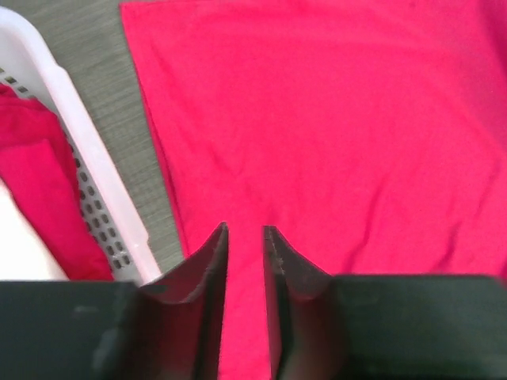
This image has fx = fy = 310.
lateral delta fingertips to the white basket seen at column 131, row 251
(in millimeters) Digits only. Use signs: + is right. -> -85
how far forward must the claw go to be level with the white cloth seen at column 27, row 260
(in millimeters) Digits only. -> 36
What is the depth gap between the gripper fingertips and the white basket seen at column 131, row 251, along the approach direction only? (in millimeters) Digits only. -> 29
Which side of the fingers is the white cloth seen at column 27, row 260 on, and how far over? (in millimeters) Digits only. Positive means right. -> -181
